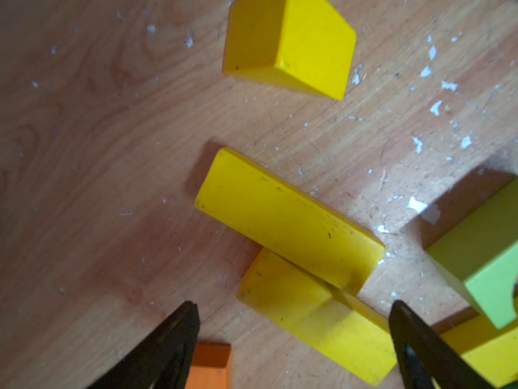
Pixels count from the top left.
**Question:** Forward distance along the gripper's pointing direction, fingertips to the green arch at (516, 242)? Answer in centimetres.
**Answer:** 0.7

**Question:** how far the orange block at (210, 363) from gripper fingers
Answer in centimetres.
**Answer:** 6.4

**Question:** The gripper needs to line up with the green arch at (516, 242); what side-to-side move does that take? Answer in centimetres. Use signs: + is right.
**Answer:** 9.1

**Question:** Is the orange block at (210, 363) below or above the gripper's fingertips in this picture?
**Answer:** below

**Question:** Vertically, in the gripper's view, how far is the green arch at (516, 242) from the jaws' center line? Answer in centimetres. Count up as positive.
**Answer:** 3.0

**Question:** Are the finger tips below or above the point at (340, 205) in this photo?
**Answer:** below

